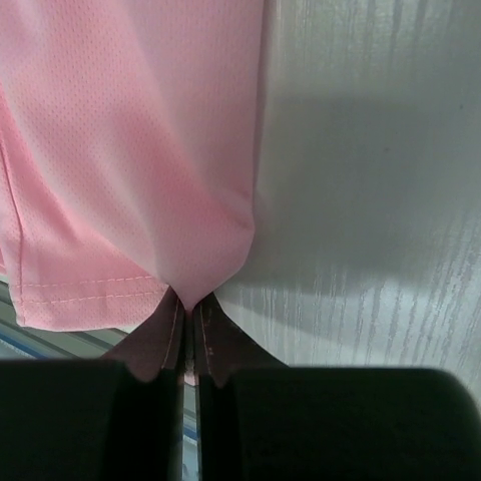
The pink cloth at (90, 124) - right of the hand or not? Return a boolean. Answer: false
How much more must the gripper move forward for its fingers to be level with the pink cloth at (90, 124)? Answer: About 2.9 centimeters along the axis.
